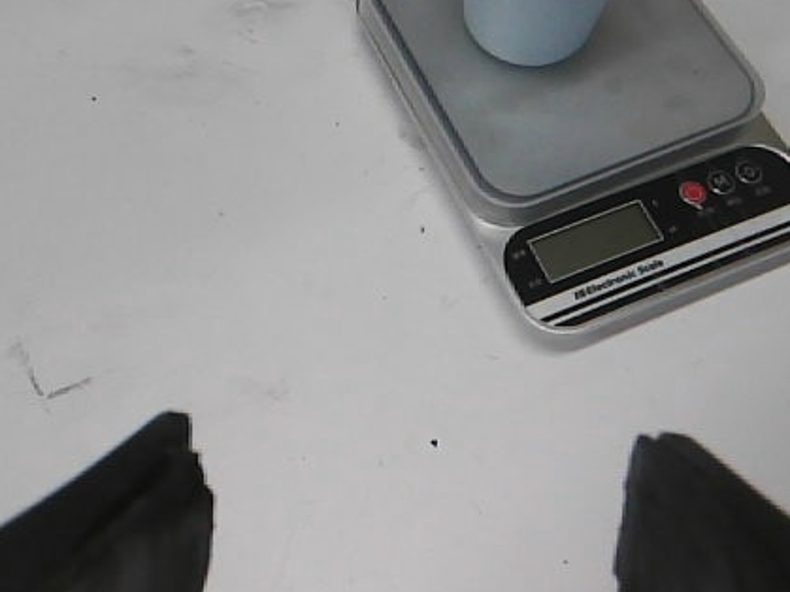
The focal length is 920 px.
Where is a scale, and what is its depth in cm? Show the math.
Position in the image: (625, 181)
Endpoints: (447, 181), (723, 34)
Apparent size = sqrt((723 - 447)^2 + (181 - 34)^2) = 313 px
Real size: about 14.4 cm
Distance = focal length * real size / apparent size = 920 * 14.4 / 313 = 42.3 cm
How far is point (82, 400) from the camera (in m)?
0.358
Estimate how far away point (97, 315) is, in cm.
37.5
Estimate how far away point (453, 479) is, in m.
0.352
